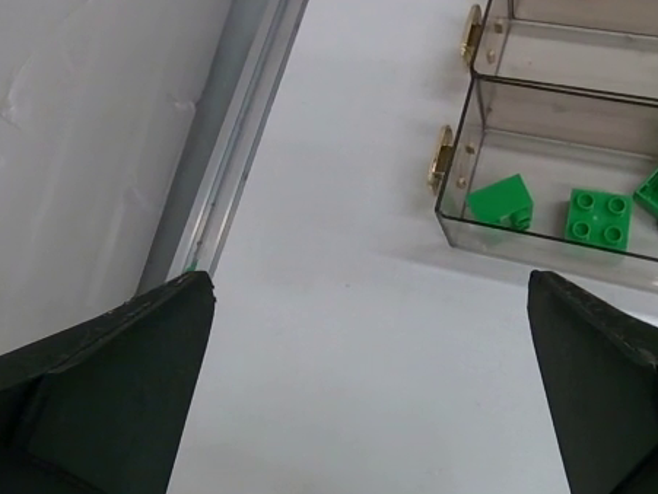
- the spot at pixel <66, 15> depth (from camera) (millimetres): 338
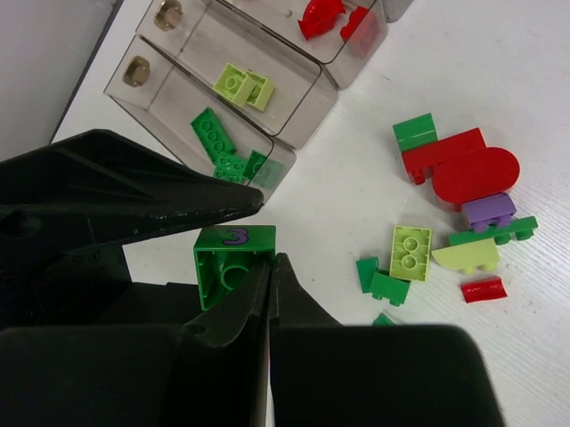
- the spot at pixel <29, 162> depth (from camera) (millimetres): 121
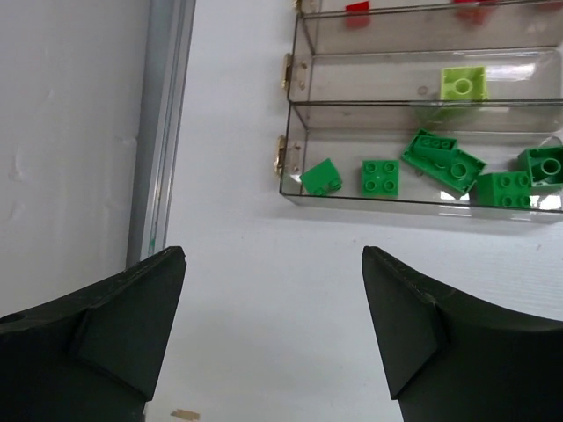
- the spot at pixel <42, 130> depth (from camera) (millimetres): 324
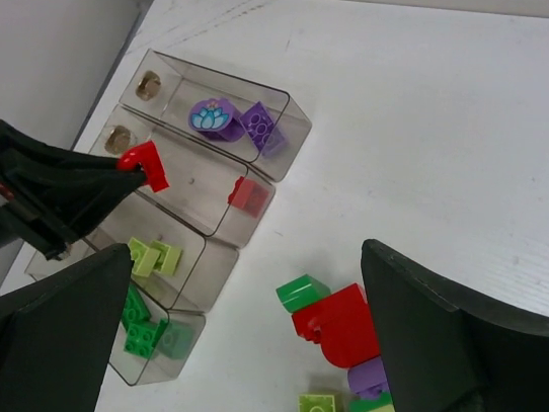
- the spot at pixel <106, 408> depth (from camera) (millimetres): 445
